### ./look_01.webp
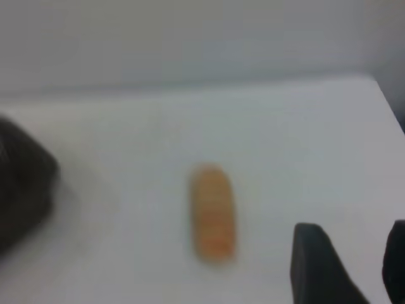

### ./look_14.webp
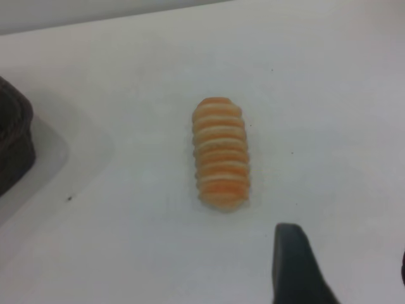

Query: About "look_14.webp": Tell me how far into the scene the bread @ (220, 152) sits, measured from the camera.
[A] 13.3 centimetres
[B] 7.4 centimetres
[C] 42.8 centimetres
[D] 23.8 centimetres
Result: C
